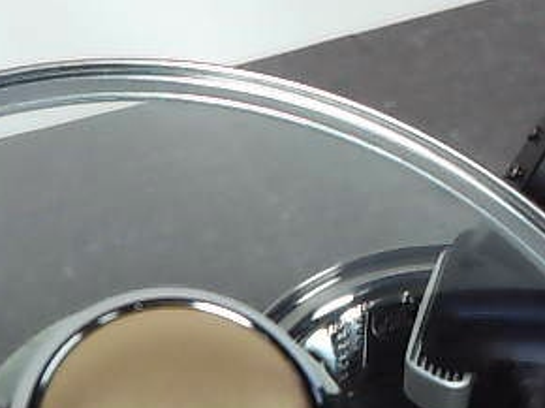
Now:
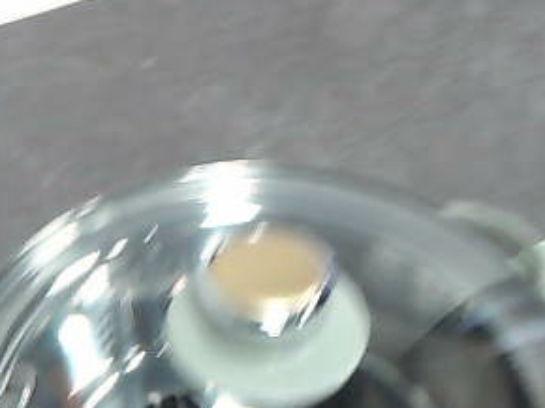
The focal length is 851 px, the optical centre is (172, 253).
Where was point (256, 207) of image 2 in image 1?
hidden
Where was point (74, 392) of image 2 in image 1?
out of view
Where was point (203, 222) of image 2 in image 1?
hidden
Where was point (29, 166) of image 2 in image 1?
[272, 198]
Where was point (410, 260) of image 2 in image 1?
out of view
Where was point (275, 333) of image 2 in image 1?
hidden
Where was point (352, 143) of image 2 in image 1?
out of view
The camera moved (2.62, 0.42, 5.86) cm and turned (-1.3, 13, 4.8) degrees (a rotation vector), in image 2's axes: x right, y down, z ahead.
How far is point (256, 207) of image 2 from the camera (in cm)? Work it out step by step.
Match in image 1: hidden, so can't triangulate
Depth by eye ≈ 40.2 cm
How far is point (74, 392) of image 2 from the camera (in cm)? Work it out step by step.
Match in image 1: out of view, so can't triangulate
Depth by eye ≈ 37.3 cm
